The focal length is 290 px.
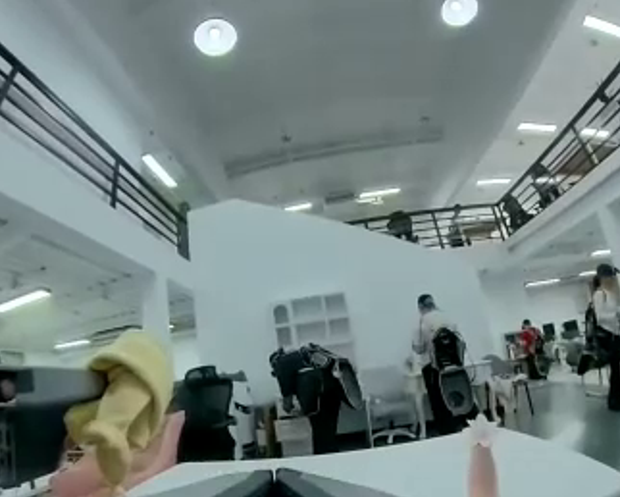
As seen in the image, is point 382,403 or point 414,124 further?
point 414,124

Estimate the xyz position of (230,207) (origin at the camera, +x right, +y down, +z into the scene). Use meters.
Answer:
(-1.202, -0.658, 4.433)

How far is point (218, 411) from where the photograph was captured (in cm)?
205.4

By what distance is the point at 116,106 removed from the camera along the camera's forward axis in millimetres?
3677

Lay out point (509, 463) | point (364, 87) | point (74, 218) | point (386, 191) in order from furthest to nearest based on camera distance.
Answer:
point (386, 191), point (364, 87), point (74, 218), point (509, 463)

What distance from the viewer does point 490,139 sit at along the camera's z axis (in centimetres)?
619.2

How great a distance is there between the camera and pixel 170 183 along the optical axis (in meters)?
6.333

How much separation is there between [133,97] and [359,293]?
4.252m

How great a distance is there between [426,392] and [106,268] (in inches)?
168.97

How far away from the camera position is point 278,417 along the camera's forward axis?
2.837 m

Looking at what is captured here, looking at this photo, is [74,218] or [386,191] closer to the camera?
[74,218]

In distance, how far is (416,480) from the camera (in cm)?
52.3

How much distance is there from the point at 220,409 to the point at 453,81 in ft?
22.611

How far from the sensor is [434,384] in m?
2.826

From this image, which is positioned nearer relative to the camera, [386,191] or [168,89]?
[168,89]

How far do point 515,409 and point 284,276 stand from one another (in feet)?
11.688

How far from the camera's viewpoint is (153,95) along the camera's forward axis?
409.2cm

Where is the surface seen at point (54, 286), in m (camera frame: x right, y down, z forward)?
(-3.535, 0.327, 3.199)

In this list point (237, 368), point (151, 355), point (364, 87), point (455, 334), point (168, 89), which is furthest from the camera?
point (364, 87)

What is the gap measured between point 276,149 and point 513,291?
6.760m

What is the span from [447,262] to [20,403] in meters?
4.593

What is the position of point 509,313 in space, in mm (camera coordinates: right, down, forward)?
(5021, 1362, 6550)

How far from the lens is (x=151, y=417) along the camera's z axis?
0.205 metres
